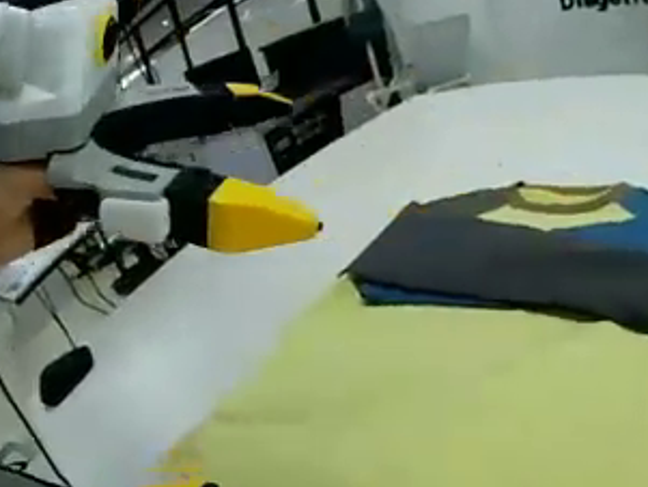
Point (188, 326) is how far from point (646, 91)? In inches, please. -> 34.7 in
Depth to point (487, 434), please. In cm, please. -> 22.5 cm, roughly.
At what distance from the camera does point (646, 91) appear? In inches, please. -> It's about 27.1 in away.
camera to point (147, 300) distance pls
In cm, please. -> I'd estimate 62.9 cm.
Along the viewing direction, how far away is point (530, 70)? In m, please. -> About 2.425 m from the camera.
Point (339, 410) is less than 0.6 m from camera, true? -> Yes
